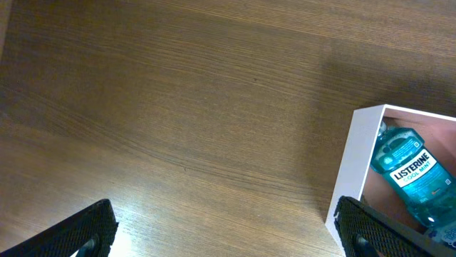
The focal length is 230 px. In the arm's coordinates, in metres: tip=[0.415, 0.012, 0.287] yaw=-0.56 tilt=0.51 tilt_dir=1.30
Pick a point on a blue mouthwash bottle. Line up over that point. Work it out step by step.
Blue mouthwash bottle: pixel (407, 165)
Going straight down, the gripper lands at: (255, 154)
Offset right in the picture ≈ 0.212 m
Offset up in the picture ≈ -0.007 m
Picture right, in the arm's axes = (cos(yaw), sin(yaw)) = (cos(-0.56), sin(-0.56)) = (0.847, -0.531)
Picture up, in the arm's axes = (-sin(yaw), cos(yaw)) = (0.531, 0.847)
Move = offset right * picture right + offset up * picture up = 0.212 * (0.847, -0.531) + (-0.007) * (0.531, 0.847) = (0.176, -0.119) m
New position = tip + move = (0.415, 0.012) + (0.176, -0.119) = (0.591, -0.107) m
Length of the move = sqrt(0.176^2 + (-0.119)^2) = 0.212 m
Already lined up (within 0.02 m)? 0.212 >= 0.02, so no
